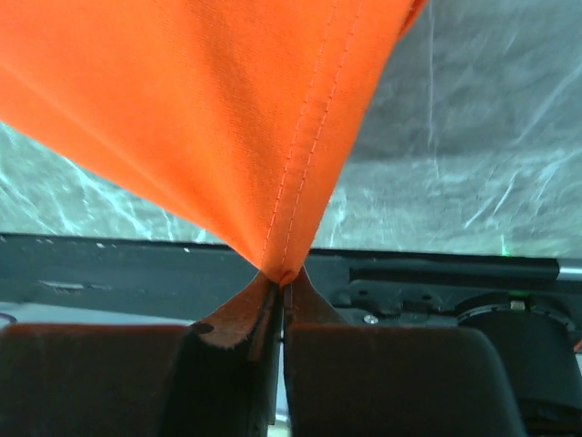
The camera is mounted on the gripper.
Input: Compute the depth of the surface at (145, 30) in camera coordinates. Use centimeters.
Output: 14.0 cm
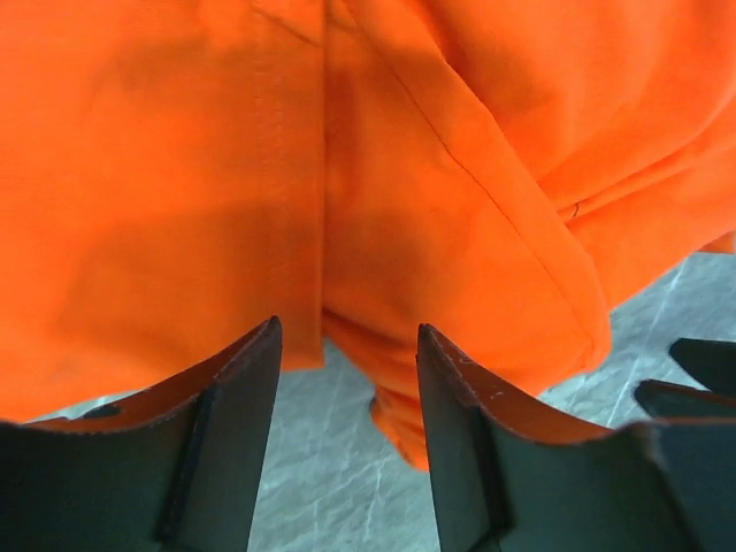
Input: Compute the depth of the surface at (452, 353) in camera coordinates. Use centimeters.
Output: 11.5 cm
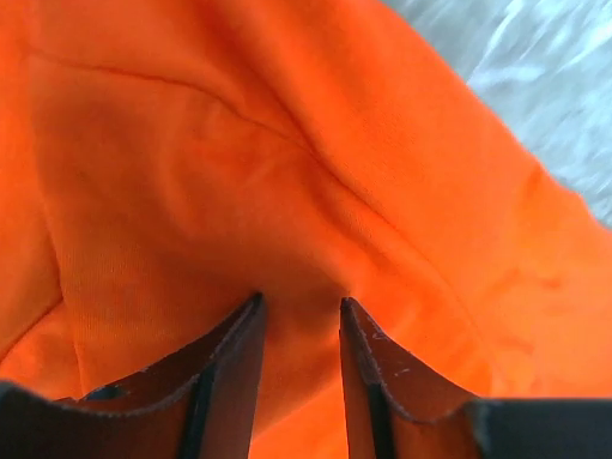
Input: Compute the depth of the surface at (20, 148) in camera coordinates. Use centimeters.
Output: 11.4 cm
